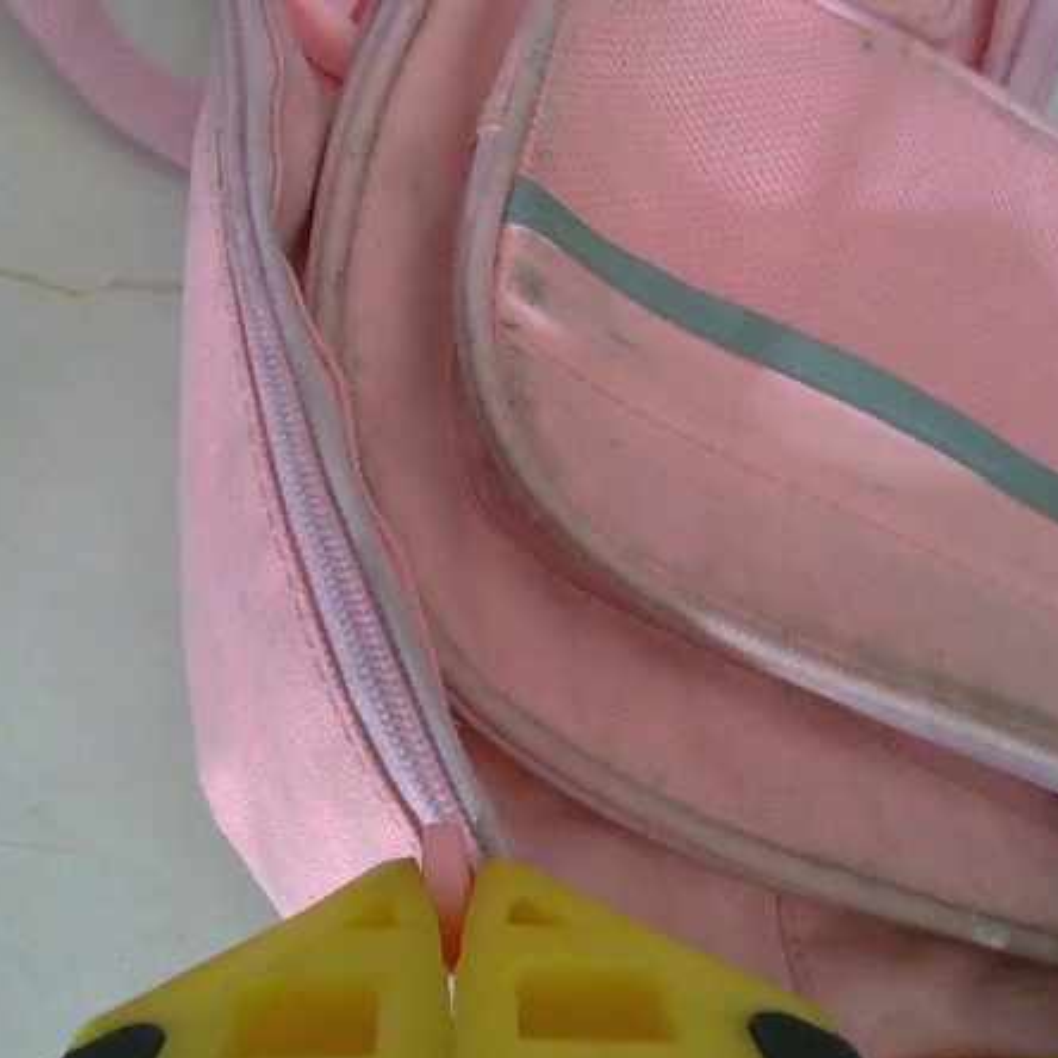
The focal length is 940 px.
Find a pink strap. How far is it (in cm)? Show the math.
Pixel: (148, 101)
Edges: (86, 97), (129, 46)
Apparent size = sqrt((129 - 86)^2 + (97 - 46)^2) = 67 px
Physical size: about 1.5 cm
Depth = focal length * physical size / apparent size = 940 * 1.5 / 67 = 21.0 cm
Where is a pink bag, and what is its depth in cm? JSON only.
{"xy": [689, 482], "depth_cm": 15.5}
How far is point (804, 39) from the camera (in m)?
0.18
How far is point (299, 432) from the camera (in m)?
0.12
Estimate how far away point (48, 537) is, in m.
0.19
